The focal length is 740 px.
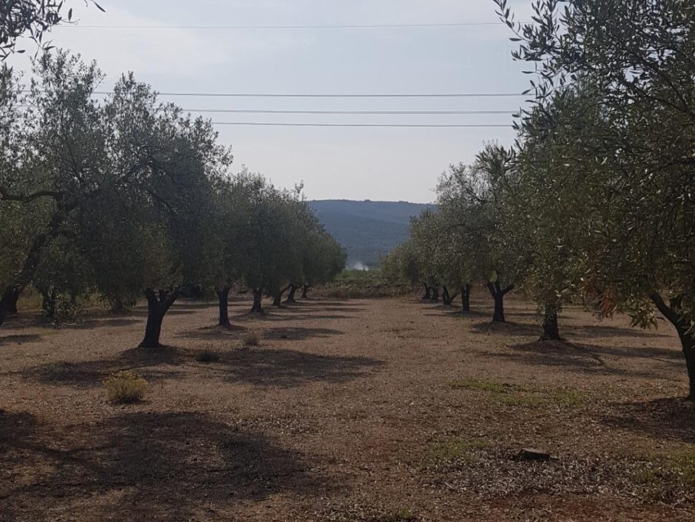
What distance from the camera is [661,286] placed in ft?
25.5

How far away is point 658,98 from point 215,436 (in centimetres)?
852

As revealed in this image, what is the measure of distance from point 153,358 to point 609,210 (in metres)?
20.3

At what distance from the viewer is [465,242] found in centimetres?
3472

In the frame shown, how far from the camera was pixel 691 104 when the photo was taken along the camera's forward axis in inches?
319

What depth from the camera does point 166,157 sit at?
1666 centimetres

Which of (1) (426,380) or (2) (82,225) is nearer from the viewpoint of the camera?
(2) (82,225)

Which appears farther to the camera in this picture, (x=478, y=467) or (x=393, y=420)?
(x=393, y=420)

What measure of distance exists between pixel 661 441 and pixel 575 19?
706cm

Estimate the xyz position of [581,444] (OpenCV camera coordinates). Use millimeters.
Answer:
(3784, 2956, 12053)

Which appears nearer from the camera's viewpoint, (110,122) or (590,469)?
(590,469)

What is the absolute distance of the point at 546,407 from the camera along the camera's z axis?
1553 cm

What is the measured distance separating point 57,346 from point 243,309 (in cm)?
3035

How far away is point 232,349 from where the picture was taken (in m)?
29.0

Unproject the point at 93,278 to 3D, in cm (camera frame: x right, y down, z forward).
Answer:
(-481, 32, 1393)

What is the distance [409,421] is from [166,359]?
13702mm

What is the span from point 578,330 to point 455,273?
24.1 ft

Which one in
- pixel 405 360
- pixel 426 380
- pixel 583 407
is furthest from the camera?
pixel 405 360

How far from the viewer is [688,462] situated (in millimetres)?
10648

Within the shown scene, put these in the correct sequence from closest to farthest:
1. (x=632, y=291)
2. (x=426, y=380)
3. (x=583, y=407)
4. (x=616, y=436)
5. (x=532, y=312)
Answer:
(x=632, y=291) < (x=616, y=436) < (x=583, y=407) < (x=426, y=380) < (x=532, y=312)

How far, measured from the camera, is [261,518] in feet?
26.9

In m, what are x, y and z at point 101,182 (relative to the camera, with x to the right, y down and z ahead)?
(-4.70, -1.50, 14.11)

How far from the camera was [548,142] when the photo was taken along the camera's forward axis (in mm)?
10154
